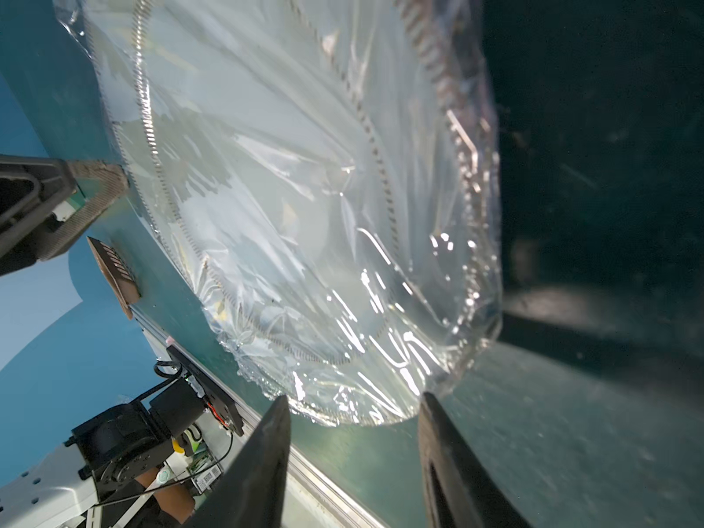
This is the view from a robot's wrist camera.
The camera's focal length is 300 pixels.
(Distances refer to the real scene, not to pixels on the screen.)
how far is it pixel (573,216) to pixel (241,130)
Around 102 mm
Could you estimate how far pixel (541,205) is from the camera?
Around 76 mm
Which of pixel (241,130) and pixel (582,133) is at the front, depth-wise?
Pixel (582,133)
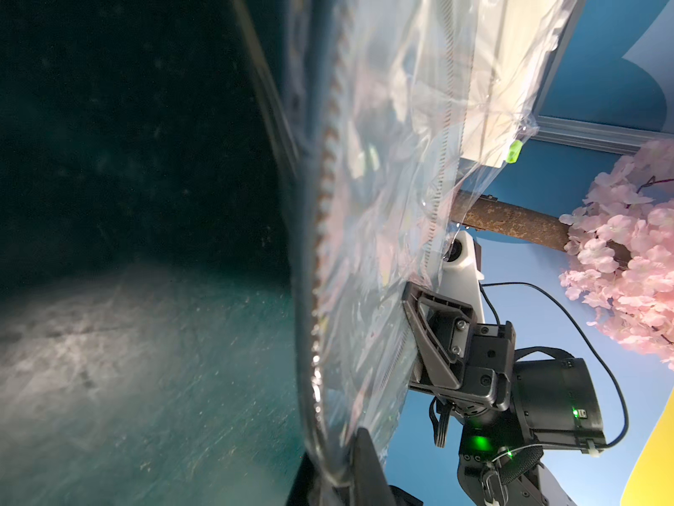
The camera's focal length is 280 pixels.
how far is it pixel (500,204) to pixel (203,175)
Around 558 mm
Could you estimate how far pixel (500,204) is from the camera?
Around 529 mm
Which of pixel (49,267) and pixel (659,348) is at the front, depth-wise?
Pixel (49,267)
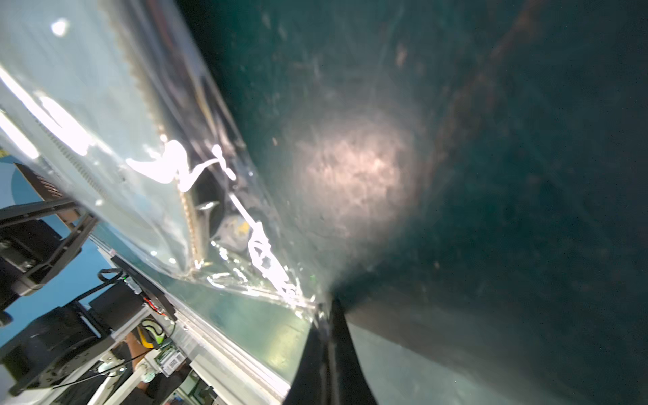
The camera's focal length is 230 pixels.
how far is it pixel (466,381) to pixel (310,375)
Around 52 mm
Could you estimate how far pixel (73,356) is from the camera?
Around 347 mm
